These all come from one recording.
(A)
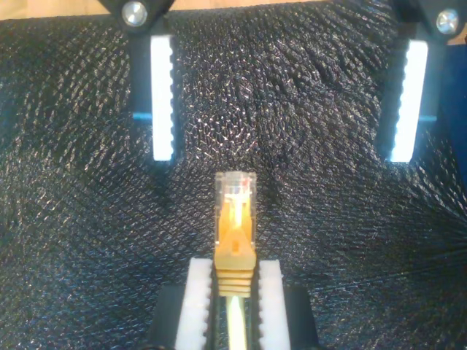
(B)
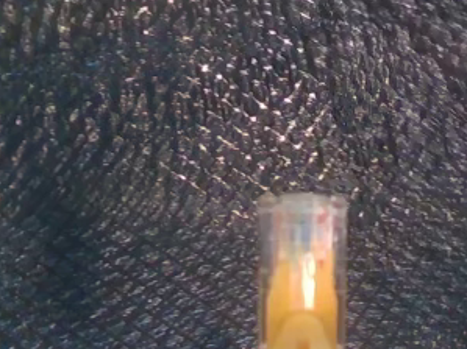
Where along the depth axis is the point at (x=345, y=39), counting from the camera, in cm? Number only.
48.9

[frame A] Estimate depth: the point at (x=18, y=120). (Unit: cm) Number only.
47.3

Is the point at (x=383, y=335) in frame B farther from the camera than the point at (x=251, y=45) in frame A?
No.

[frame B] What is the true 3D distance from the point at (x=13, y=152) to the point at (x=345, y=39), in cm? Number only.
17.5

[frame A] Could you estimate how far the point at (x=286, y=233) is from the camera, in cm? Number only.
45.0

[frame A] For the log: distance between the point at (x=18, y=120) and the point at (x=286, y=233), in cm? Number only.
30.5

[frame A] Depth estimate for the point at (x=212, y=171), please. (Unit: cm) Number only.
46.7

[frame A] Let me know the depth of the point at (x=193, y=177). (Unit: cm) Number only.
46.3

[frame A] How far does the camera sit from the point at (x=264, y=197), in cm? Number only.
46.0

